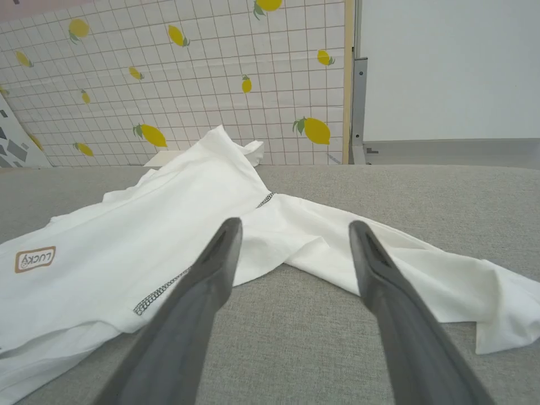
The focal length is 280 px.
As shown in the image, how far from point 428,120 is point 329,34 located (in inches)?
19.91

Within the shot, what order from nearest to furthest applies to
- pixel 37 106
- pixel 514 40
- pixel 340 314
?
pixel 340 314 < pixel 514 40 < pixel 37 106

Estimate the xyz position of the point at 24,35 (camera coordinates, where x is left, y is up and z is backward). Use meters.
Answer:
(0.792, 0.540, -0.889)

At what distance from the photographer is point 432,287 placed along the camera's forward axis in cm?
20.2

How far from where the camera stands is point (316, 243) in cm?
26.3

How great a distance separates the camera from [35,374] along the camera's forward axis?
20.4 cm

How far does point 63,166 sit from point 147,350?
1463 mm

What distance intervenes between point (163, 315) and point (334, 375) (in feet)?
0.49

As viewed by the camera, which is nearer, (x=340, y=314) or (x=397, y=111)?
(x=340, y=314)

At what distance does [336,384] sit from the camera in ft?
0.57

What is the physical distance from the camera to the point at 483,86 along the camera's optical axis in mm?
854

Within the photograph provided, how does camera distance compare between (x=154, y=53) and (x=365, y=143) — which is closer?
(x=154, y=53)

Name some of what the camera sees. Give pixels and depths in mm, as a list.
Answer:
- gridded wall panel (206, 84): 867 mm

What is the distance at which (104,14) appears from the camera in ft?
2.62

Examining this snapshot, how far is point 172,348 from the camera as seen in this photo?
69mm

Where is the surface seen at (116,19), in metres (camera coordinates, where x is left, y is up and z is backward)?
(0.442, 0.528, -0.802)

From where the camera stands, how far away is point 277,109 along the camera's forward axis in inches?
34.17
